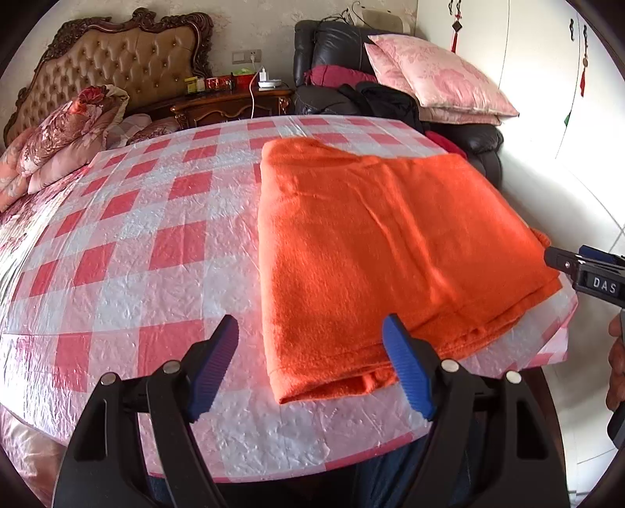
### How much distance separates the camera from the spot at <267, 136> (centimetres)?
38.8 cm.

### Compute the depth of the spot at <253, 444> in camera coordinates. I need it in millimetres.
It's about 104 mm away.

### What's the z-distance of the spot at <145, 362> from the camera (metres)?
0.129 m from the camera.

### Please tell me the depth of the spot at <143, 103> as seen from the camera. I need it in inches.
About 38.0 in.

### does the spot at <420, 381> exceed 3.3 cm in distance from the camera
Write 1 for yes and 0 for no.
1

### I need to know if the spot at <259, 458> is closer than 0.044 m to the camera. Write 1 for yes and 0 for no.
0

